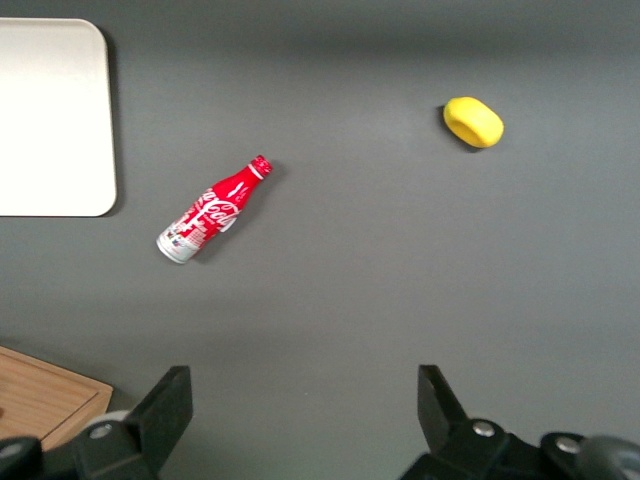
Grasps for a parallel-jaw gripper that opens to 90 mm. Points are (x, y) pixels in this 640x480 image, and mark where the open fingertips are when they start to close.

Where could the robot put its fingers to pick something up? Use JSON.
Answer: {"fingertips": [[201, 189], [236, 227]]}

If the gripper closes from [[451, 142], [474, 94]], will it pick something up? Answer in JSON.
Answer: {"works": true}

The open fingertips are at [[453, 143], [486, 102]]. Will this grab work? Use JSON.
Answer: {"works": true}

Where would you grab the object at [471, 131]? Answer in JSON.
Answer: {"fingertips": [[458, 149], [485, 98]]}

